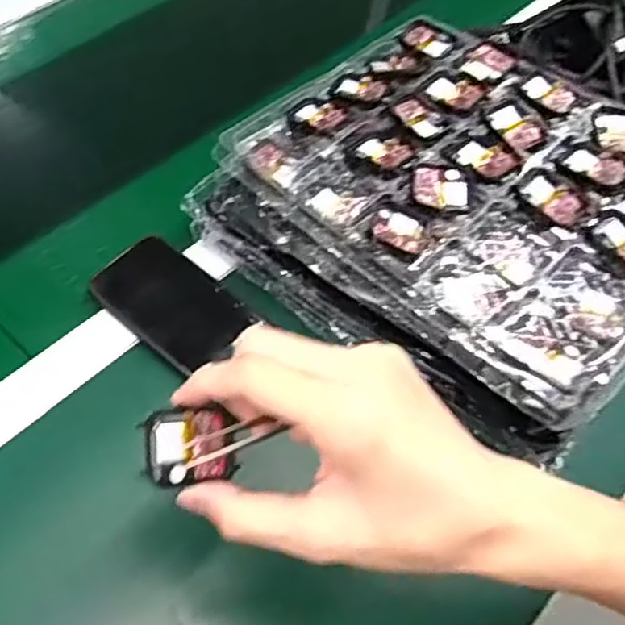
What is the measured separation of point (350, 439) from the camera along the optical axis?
0.873 feet

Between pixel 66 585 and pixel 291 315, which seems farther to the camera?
pixel 291 315

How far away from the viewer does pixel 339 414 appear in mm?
268

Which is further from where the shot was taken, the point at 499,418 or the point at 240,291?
the point at 240,291

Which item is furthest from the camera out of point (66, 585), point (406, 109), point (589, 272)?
point (406, 109)

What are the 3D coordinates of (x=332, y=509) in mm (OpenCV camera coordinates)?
(5, 83, 280)

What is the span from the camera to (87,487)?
44.6cm

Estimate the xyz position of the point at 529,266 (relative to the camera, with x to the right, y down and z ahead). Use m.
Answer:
(0.132, -0.031, 0.466)

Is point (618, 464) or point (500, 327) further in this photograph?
point (618, 464)

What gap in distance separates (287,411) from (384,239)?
0.197m

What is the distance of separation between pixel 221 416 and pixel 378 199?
0.720ft

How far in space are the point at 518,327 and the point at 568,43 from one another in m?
0.362

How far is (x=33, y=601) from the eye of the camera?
0.404 meters

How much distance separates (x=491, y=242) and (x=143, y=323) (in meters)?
0.245

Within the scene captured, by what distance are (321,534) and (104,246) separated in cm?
35.3

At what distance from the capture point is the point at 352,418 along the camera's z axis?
0.876ft

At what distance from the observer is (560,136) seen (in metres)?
0.539

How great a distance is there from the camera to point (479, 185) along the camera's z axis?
1.597 ft

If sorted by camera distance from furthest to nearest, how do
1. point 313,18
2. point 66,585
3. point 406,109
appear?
1. point 313,18
2. point 406,109
3. point 66,585

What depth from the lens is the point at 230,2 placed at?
1.328 m

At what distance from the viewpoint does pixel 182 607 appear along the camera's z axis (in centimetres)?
45.1

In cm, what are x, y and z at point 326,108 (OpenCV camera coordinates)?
(0.5, -15.8, 50.6)

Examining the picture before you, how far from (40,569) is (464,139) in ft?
1.444
